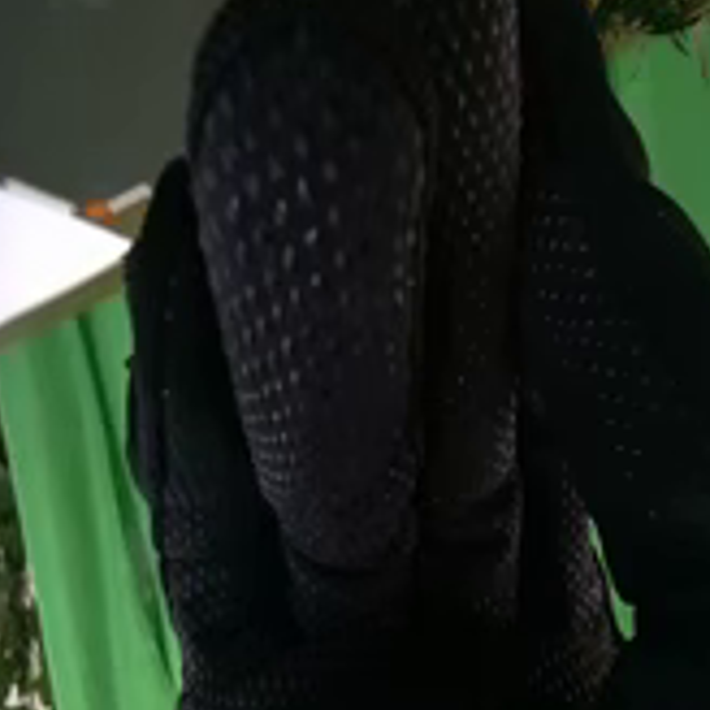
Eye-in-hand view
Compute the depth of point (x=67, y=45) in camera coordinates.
18 centimetres
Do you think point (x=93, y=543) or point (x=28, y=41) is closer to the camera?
point (x=28, y=41)
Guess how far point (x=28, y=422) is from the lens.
135 centimetres
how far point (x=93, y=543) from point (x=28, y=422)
25 centimetres
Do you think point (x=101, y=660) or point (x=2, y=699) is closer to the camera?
point (x=101, y=660)
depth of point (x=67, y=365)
135 centimetres
